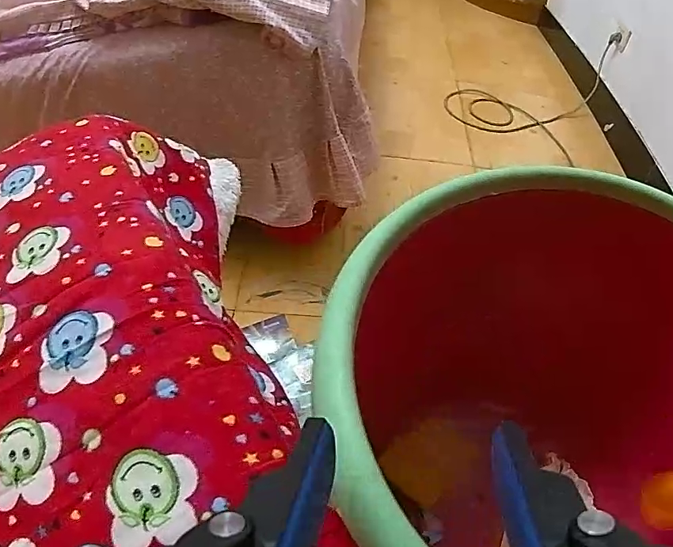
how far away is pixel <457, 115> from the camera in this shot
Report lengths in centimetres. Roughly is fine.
approx. 137 cm
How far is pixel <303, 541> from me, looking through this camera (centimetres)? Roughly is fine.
approx. 8 cm
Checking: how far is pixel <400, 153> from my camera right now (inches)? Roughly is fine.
approx. 48 in
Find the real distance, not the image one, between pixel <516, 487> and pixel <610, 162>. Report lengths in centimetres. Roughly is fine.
approx. 148 cm
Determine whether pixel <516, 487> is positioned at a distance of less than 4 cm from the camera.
no
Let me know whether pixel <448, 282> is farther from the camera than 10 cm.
yes
